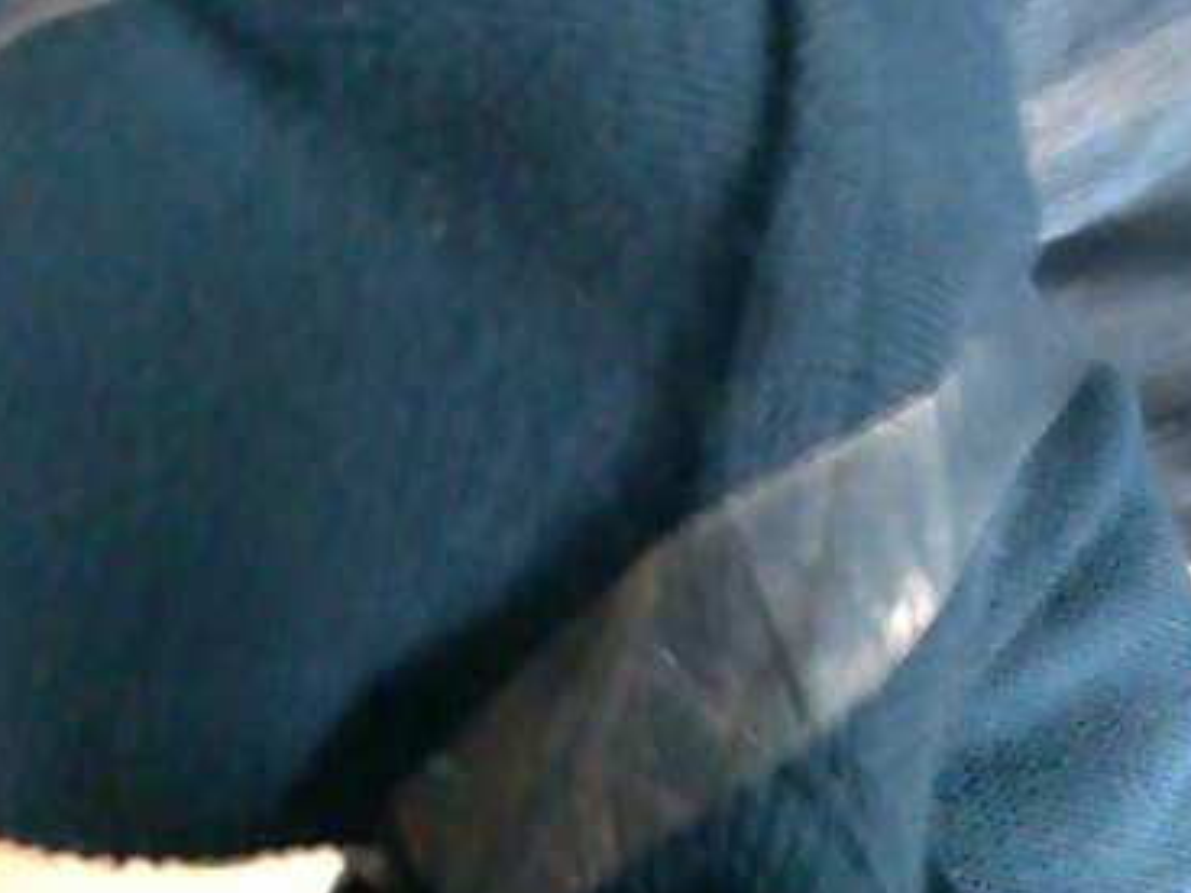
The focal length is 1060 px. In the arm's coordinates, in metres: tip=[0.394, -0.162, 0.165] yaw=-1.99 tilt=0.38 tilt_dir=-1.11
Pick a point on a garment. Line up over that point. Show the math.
Garment: pixel (111, 425)
Where the gripper would land: (481, 448)
Gap right in the picture ≈ -0.044 m
Gap up in the picture ≈ 0.034 m
Picture right, in the arm's axes = (cos(yaw), sin(yaw)) = (cos(-1.99), sin(-1.99)) = (-0.407, -0.913)
Picture up, in the arm's axes = (-sin(yaw), cos(yaw)) = (0.913, -0.407)
Move = gap right × picture right + gap up × picture up = -0.044 × (-0.407, -0.913) + 0.034 × (0.913, -0.407) = (0.049, 0.026) m
Goal = tip + move = (0.394, -0.162) + (0.049, 0.026) = (0.443, -0.136) m
Distance to move = √(0.049² + 0.026²) = 0.055 m
Already lined up (within 0.02 m)? 0.055 ≥ 0.02, so no
